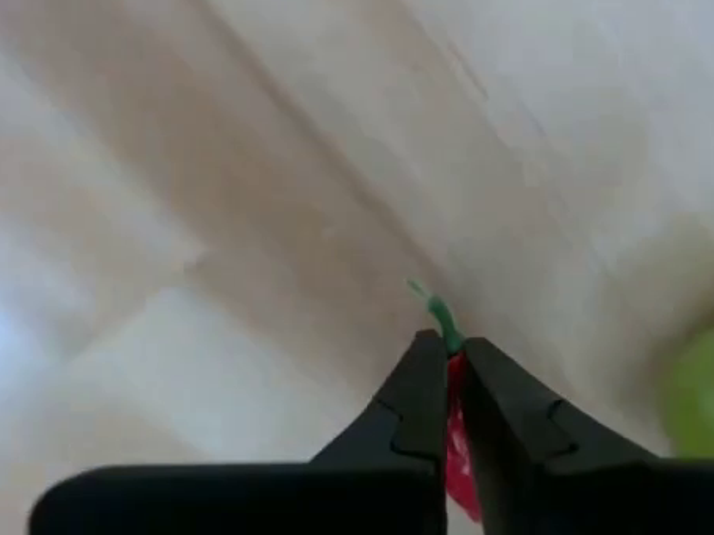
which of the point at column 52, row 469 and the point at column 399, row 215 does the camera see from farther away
point at column 52, row 469
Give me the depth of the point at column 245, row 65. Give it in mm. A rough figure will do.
96
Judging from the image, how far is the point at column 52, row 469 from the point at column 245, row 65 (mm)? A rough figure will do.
119
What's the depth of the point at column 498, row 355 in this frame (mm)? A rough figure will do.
91
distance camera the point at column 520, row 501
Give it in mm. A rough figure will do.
62
